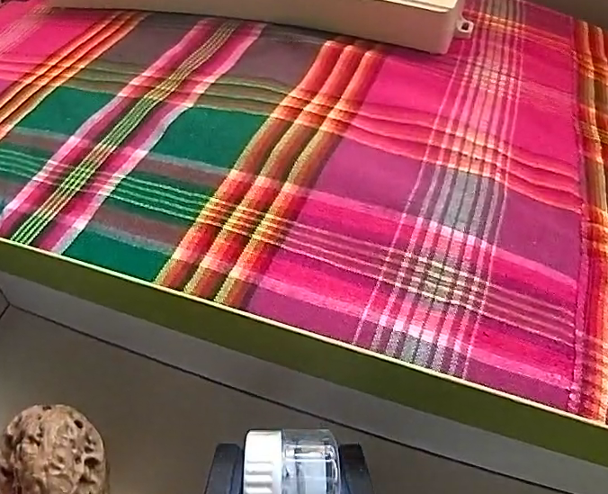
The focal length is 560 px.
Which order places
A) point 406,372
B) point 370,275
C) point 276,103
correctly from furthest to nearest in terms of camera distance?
point 276,103 > point 370,275 > point 406,372

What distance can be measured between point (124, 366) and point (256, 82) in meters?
0.146

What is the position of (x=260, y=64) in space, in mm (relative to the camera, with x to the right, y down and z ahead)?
(-20, -86, 249)

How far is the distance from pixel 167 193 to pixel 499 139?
133mm

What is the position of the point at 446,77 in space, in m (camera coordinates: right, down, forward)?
(0.066, -0.080, 0.246)

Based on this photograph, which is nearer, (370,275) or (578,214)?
(370,275)

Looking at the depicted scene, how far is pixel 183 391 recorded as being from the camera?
136mm

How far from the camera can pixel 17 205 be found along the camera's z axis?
186 millimetres

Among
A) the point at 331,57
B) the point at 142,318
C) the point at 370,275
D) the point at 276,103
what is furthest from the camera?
the point at 331,57

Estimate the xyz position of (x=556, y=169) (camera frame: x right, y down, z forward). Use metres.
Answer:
(0.101, -0.033, 0.206)

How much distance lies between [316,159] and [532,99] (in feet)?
0.383

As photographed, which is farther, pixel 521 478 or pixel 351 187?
pixel 351 187

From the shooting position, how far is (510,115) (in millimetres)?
229

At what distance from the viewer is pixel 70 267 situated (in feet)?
0.405

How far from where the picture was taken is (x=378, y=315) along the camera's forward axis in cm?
15.5

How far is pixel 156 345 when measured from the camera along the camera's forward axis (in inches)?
5.27

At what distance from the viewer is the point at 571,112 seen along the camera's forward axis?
23.6 centimetres

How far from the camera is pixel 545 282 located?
166 millimetres

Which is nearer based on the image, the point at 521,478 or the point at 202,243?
the point at 521,478

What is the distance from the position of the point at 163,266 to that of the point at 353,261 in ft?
0.190

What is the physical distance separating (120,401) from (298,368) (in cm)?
5.1

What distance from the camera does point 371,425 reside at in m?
0.125

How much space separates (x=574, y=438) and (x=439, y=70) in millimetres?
194
